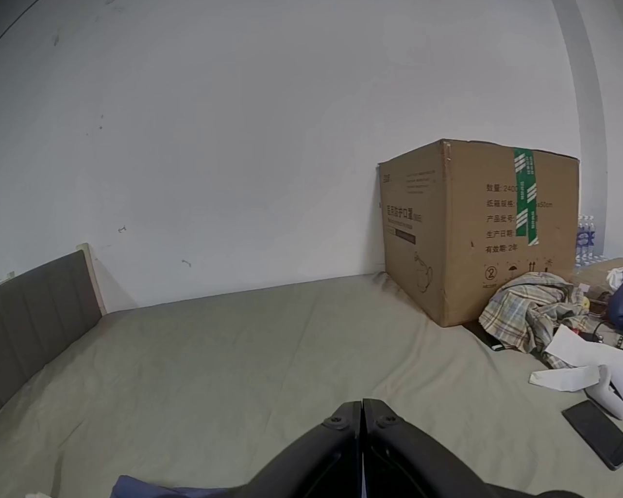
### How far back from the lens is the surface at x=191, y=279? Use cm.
approx. 124.0 centimeters

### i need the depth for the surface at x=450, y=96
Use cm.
approx. 107.8 centimeters

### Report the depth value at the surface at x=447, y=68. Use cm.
approx. 104.7 centimeters

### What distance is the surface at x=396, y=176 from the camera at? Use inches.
approx. 37.0 inches

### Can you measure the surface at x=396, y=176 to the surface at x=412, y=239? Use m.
approx. 0.252 meters

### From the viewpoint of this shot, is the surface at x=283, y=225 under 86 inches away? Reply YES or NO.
YES

